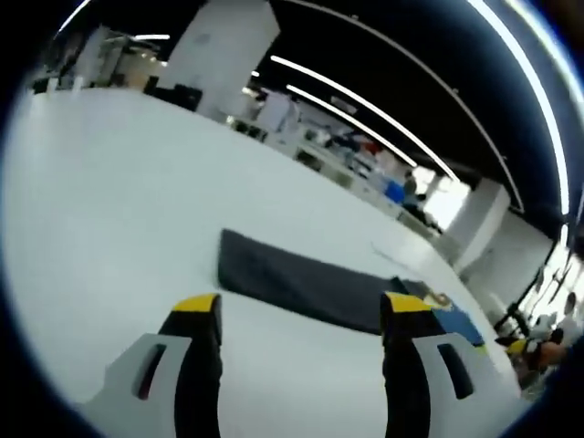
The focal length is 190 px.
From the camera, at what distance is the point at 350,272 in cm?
28.9

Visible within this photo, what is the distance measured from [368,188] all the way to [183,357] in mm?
2421

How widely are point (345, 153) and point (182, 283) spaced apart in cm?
595.6

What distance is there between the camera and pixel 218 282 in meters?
0.16

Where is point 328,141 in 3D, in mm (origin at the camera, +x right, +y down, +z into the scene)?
(887, -2210, 5642)

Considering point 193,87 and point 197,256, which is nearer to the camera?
point 197,256

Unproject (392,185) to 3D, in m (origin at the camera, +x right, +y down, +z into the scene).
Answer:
(1.312, -0.398, 2.508)

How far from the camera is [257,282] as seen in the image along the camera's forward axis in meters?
0.18

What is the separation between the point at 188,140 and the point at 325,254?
456mm

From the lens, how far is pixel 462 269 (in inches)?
107.04

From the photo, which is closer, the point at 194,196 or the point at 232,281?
the point at 232,281

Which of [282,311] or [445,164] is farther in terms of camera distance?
[445,164]

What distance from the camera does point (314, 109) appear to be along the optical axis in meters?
5.39

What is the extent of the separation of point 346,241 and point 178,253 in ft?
1.04

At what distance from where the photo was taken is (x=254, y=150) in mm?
710

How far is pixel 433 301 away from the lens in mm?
334

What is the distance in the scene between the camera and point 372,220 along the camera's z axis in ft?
2.31
